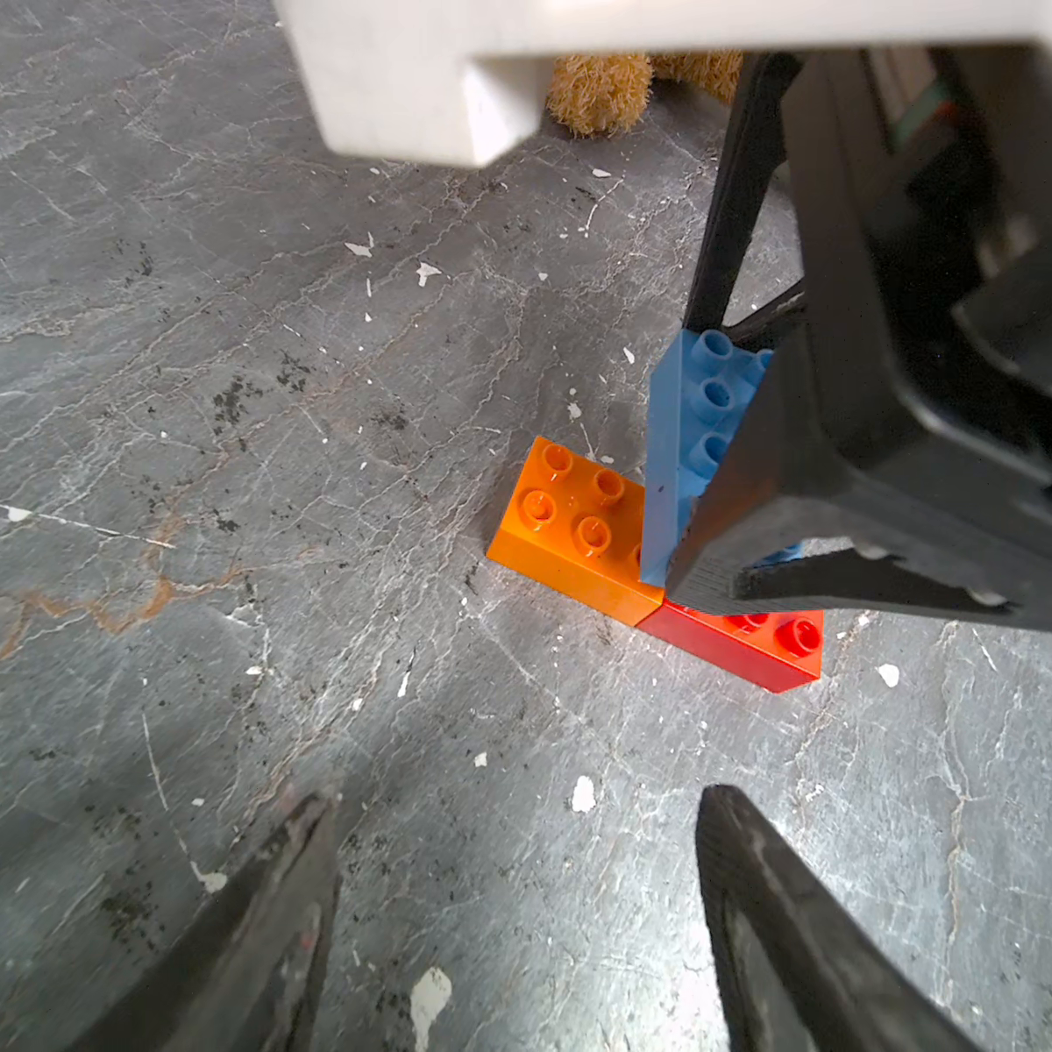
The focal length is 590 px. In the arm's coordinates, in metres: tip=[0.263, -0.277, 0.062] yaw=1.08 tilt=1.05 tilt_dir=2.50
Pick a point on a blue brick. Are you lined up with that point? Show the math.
Blue brick: at (702, 385)
Spot straight below the gripper: (469, 854)
Offset right in the picture ~ 0.045 m
Offset up in the picture ~ 0.094 m
Picture right, in the arm's axes = (cos(yaw), sin(yaw)) = (cos(1.08), sin(1.08)) = (0.471, 0.882)
Picture up, in the arm's axes = (-sin(yaw), cos(yaw)) = (-0.882, 0.471)
Move = offset right * picture right + offset up * picture up = 0.045 * (0.471, 0.882) + 0.094 * (-0.882, 0.471) = (-0.062, 0.084) m
New position = tip + move = (0.263, -0.277) + (-0.062, 0.084) = (0.201, -0.193) m
Length of the move = sqrt((-0.062)**2 + 0.084**2) = 0.104 m
Lined up (within 0.02 m)? 0.104 >= 0.02, so no
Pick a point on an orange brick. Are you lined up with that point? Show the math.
Orange brick: at (567, 538)
Spot straight below the gripper: (469, 854)
Offset right in the picture ~ 0.020 m
Offset up in the picture ~ 0.069 m
Picture right, in the arm's axes = (cos(yaw), sin(yaw)) = (cos(1.08), sin(1.08)) = (0.471, 0.882)
Picture up, in the arm's axes = (-sin(yaw), cos(yaw)) = (-0.882, 0.471)
Move = offset right * picture right + offset up * picture up = 0.020 * (0.471, 0.882) + 0.069 * (-0.882, 0.471) = (-0.051, 0.050) m
New position = tip + move = (0.263, -0.277) + (-0.051, 0.050) = (0.212, -0.227) m
Length of the move = sqrt((-0.051)**2 + 0.050**2) = 0.071 m
Lined up (within 0.02 m)? 0.071 >= 0.02, so no
